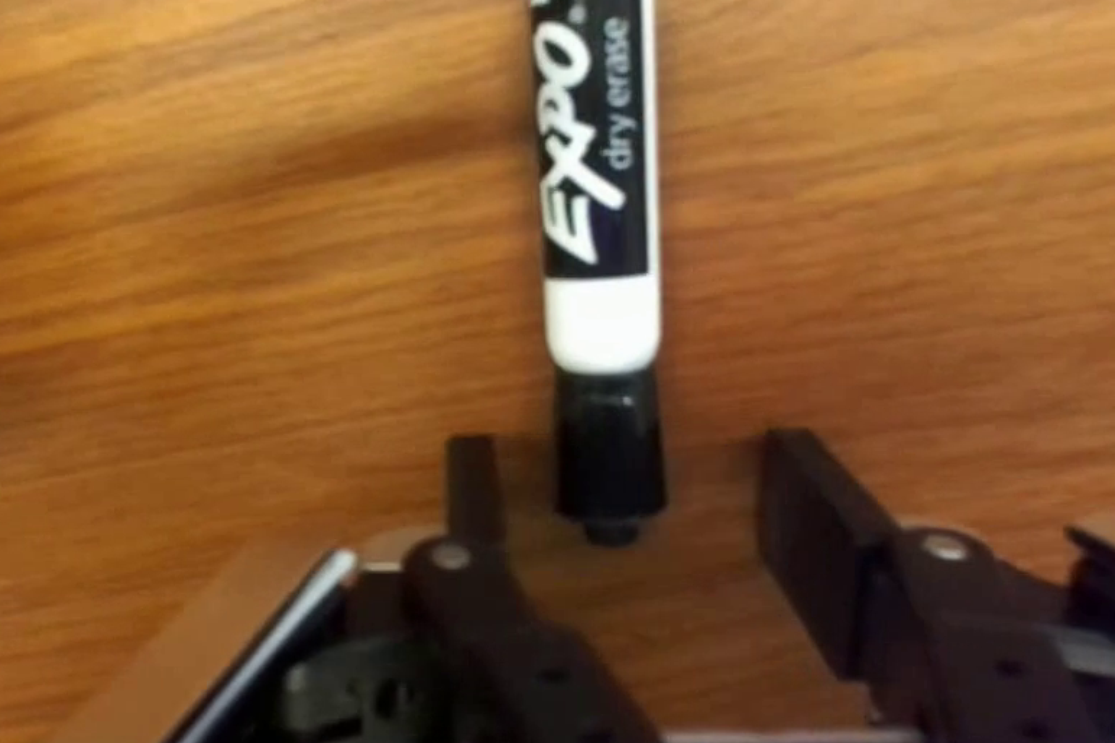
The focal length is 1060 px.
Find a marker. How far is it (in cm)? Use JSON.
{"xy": [599, 107], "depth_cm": 15.9}
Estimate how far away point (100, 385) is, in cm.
19.3
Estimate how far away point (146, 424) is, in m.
0.193
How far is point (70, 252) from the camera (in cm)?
18.9
